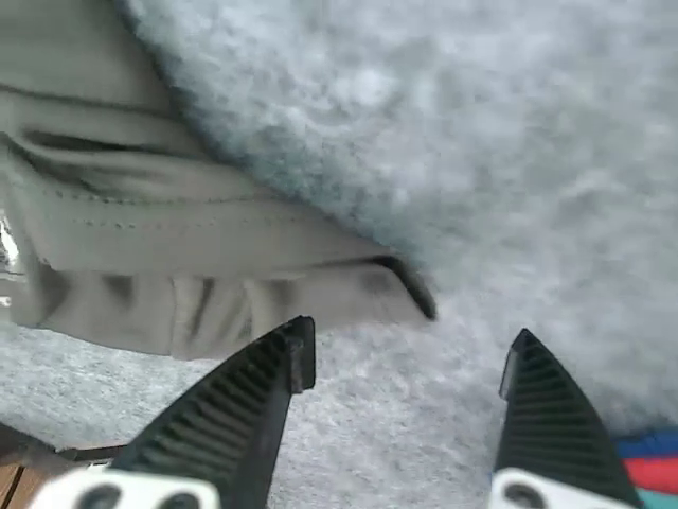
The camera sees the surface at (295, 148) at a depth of 12.7 cm.
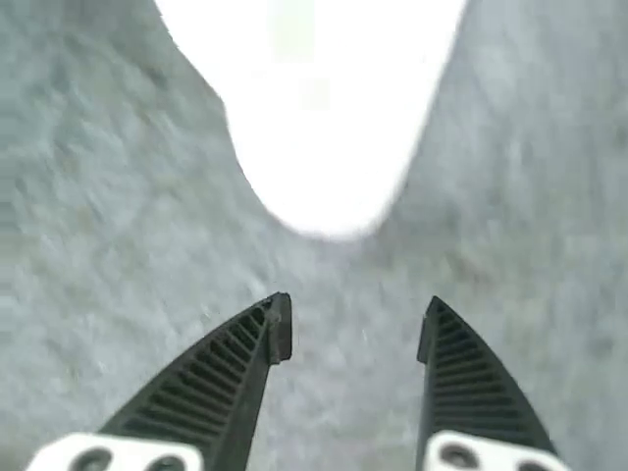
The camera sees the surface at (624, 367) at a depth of 17.6 cm.
